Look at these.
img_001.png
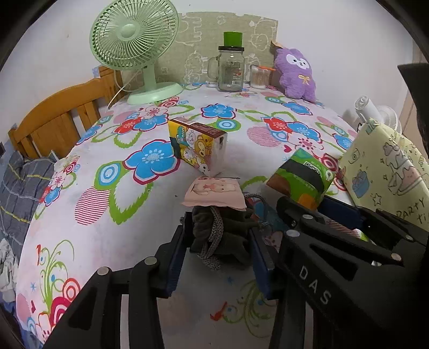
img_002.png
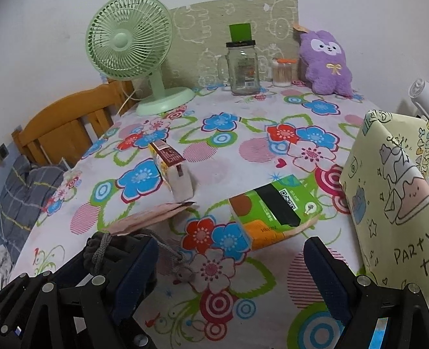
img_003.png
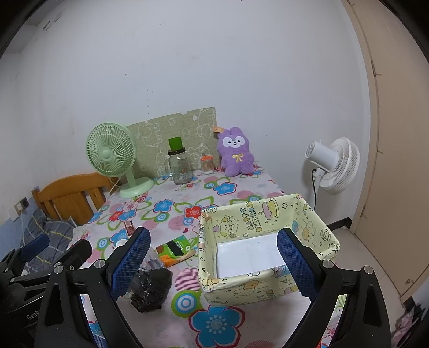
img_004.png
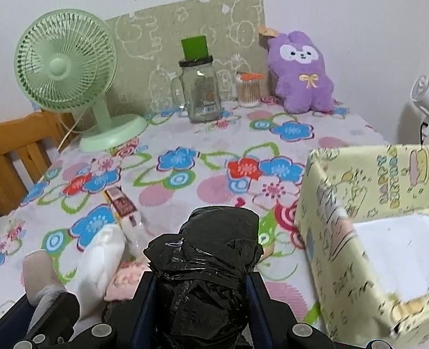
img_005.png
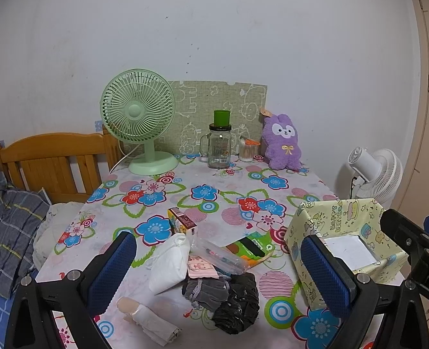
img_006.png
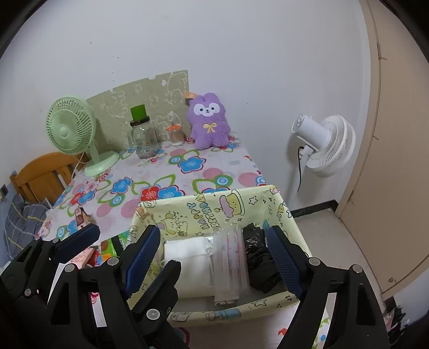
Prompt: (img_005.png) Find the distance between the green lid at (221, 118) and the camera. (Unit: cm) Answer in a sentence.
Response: The range from the camera to the green lid at (221, 118) is 59.8 cm.

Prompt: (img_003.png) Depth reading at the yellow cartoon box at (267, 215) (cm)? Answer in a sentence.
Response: Along the camera's viewing axis, the yellow cartoon box at (267, 215) is 30.4 cm out.

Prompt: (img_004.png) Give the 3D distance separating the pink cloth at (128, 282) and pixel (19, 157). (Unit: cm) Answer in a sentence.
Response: Measured point to point, the pink cloth at (128, 282) and pixel (19, 157) are 77.8 cm apart.

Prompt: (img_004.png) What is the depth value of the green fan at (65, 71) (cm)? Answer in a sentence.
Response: Relative to the camera, the green fan at (65, 71) sits at a depth of 40.8 cm.

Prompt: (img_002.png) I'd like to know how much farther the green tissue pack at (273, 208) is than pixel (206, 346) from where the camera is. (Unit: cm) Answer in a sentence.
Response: The camera's distance to the green tissue pack at (273, 208) is greater than its distance to pixel (206, 346) by 6.3 cm.

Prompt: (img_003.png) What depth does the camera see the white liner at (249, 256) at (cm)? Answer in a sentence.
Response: In camera coordinates, the white liner at (249, 256) has a depth of 28.8 cm.

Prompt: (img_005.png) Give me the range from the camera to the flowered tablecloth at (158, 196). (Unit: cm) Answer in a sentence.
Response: From the lens, the flowered tablecloth at (158, 196) is about 49.2 cm away.

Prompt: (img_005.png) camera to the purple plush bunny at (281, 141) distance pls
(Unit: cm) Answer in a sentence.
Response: The estimated depth of the purple plush bunny at (281, 141) from the camera is 65.1 cm.

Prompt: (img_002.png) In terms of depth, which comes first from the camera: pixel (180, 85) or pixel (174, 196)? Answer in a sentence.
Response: Of the two, pixel (180, 85) and pixel (174, 196), the one nearest the camera is pixel (174, 196).

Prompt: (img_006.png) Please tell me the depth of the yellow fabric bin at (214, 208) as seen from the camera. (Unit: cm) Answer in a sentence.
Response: The estimated depth of the yellow fabric bin at (214, 208) from the camera is 22.7 cm.

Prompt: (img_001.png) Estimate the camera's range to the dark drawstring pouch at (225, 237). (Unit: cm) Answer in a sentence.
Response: From the lens, the dark drawstring pouch at (225, 237) is about 10.3 cm away.

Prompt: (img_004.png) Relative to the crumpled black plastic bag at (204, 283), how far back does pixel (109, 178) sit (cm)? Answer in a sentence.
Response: Relative to the camera, pixel (109, 178) is deeper than the crumpled black plastic bag at (204, 283) by 34.4 cm.

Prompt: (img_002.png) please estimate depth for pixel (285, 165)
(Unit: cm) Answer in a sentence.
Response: Measured from the camera, pixel (285, 165) is 23.9 cm away.

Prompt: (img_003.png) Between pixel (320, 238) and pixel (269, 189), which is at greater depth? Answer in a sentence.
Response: When pixel (320, 238) and pixel (269, 189) are compared by camera distance, the farther is pixel (269, 189).

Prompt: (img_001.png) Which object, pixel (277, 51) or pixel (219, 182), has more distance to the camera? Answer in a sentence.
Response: Between pixel (277, 51) and pixel (219, 182), the greater distance from the camera belongs to pixel (277, 51).

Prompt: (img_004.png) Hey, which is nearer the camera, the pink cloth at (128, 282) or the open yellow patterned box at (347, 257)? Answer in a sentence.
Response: Of the pink cloth at (128, 282) and the open yellow patterned box at (347, 257), the lower depth value goes to the open yellow patterned box.

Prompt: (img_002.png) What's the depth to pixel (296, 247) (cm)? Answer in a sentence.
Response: Measured from the camera, pixel (296, 247) is 15.4 cm away.

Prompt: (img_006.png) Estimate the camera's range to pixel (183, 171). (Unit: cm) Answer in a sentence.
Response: Pixel (183, 171) is at a depth of 45.3 cm.

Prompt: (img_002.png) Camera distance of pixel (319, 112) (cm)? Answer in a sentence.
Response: From where the picture was taken, pixel (319, 112) is about 34.6 cm away.

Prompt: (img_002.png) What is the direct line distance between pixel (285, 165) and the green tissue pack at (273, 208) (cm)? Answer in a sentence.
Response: A string stretched from pixel (285, 165) to the green tissue pack at (273, 208) would measure 8.9 cm.

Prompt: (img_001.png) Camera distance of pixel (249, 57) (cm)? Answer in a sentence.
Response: The camera is separated from pixel (249, 57) by 43.7 cm.

